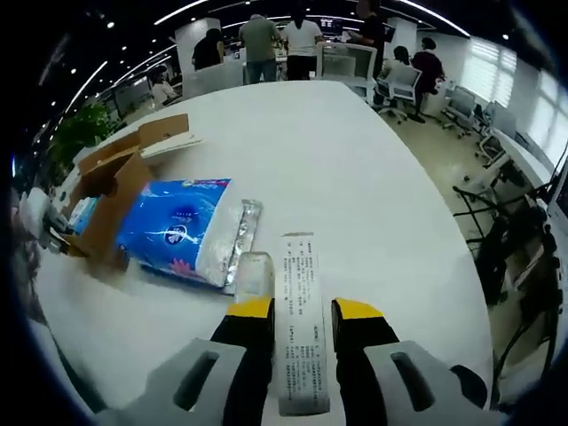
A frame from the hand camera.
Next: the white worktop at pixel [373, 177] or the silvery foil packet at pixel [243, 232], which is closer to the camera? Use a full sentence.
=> Between the white worktop at pixel [373, 177] and the silvery foil packet at pixel [243, 232], the one closer to the camera is the silvery foil packet.
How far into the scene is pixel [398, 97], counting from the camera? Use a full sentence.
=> From where the picture was taken, pixel [398, 97] is about 1957 mm away.
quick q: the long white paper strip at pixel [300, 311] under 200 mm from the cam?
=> yes
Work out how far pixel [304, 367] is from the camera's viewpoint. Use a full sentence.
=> Pixel [304, 367] lies at roughly 68 mm from the camera.
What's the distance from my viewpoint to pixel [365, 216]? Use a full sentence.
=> Relative to the camera, pixel [365, 216] sits at a depth of 215 mm.
